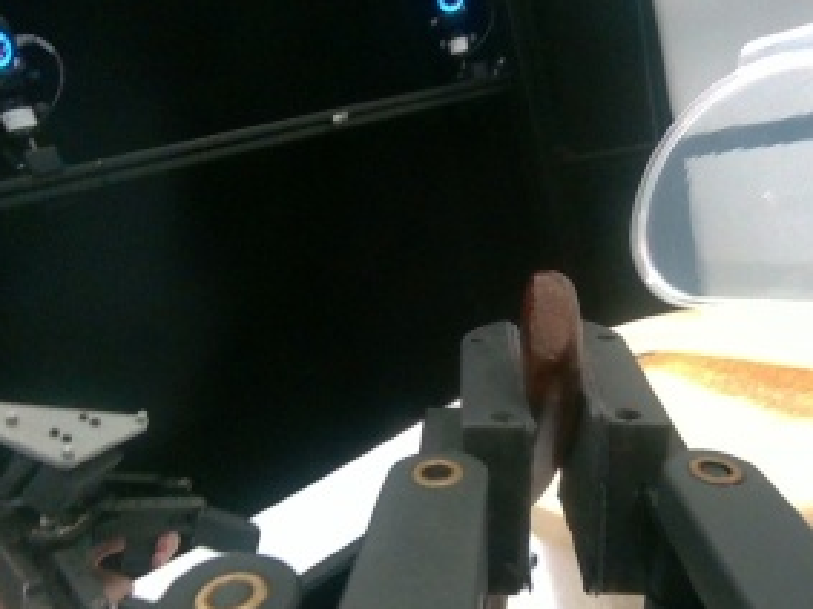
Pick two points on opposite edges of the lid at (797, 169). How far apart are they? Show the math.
Actual size ~ 12.2 cm
Edges: (795, 299), (799, 49)
Apparent size = sqrt((799 - 795)**2 + (299 - 49)**2) = 250 px
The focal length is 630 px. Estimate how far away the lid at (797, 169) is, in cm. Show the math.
Distance = focal length * actual size / apparent size = 630 * 12.2 / 250 = 30.7 cm
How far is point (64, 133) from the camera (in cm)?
98.1
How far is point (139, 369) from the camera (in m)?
1.098
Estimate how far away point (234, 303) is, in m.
1.188
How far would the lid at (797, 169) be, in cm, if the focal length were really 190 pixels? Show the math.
Distance = focal length * actual size / apparent size = 190 * 12.2 / 250 = 9.3 cm
